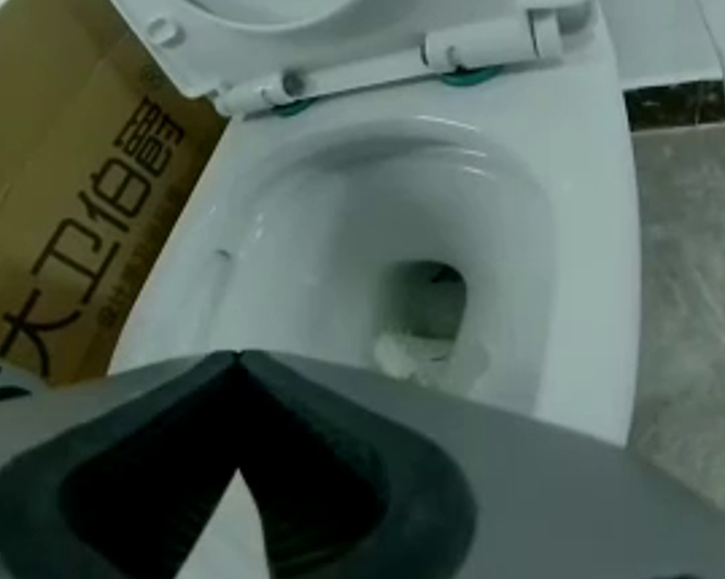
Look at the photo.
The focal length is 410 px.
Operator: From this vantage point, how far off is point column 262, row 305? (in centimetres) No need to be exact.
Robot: 40 cm
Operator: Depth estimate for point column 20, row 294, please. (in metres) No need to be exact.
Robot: 0.32 m
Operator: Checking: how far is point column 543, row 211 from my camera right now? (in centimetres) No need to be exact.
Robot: 23 cm
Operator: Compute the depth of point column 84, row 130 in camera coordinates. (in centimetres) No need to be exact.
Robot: 34 cm
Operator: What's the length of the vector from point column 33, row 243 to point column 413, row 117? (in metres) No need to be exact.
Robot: 0.38 m
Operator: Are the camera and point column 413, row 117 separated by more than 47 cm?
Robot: no
